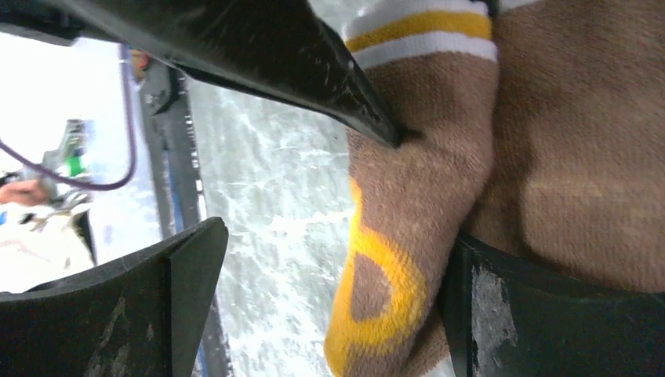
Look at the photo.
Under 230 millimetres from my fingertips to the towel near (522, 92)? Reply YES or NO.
YES
